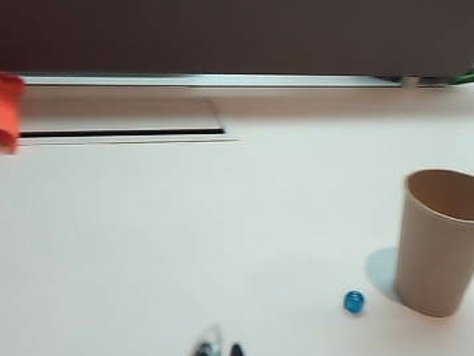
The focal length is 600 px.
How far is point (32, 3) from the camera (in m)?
0.667
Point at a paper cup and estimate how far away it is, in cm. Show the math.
Location: (441, 263)
Endpoints: (404, 300), (464, 174)
Span in the image = √((464 − 404)² + (300 − 174)²) = 140 px
Actual span ≈ 10.7 cm
Depth = focal length × actual span / span in the image = 600 × 10.7 / 140 = 45.9 cm
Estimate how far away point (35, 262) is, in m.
0.449
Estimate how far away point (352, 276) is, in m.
0.483
